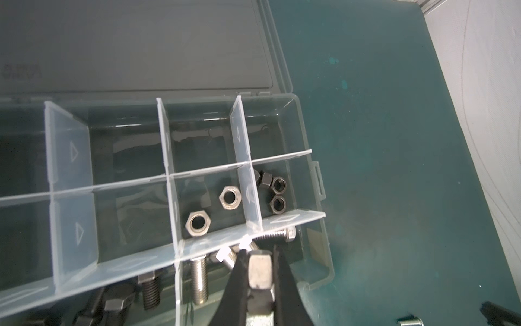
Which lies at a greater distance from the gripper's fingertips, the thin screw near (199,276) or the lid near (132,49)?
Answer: lid
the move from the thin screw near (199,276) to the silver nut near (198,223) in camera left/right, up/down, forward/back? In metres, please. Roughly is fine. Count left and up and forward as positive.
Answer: (0.01, 0.04, 0.02)
